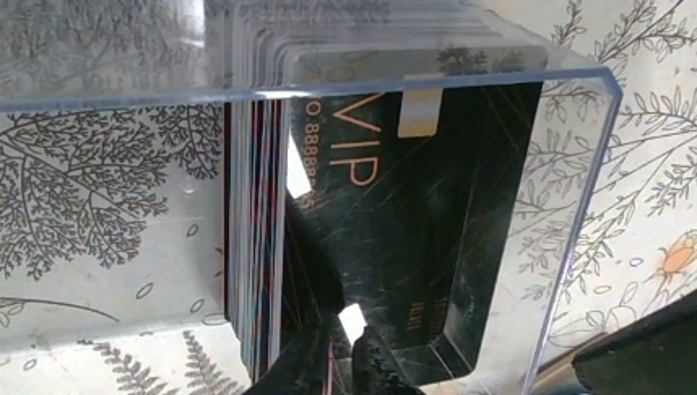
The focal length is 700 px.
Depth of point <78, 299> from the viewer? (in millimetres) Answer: 179
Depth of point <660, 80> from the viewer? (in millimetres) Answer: 214
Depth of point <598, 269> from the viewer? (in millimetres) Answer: 247
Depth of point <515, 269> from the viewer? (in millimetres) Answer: 163
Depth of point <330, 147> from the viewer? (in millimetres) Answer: 134
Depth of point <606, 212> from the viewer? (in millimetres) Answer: 234
